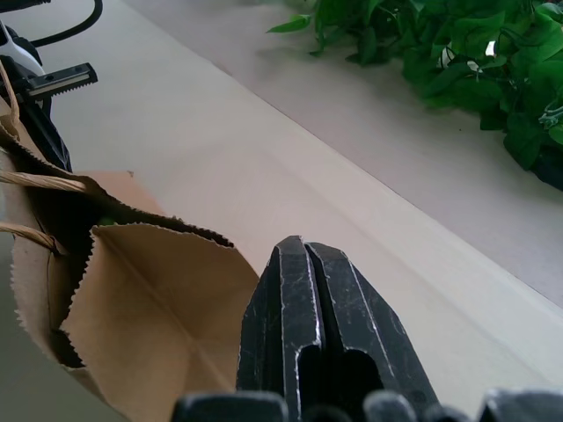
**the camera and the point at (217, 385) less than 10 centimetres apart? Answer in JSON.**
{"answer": false}

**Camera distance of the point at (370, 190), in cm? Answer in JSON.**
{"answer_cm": 28.2}

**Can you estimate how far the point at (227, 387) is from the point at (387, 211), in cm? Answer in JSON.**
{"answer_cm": 17.2}

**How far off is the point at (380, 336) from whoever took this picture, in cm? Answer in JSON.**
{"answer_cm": 6.1}

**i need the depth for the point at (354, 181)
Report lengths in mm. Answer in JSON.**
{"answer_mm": 289}

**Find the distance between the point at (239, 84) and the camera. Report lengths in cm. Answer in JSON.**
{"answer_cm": 37.6}

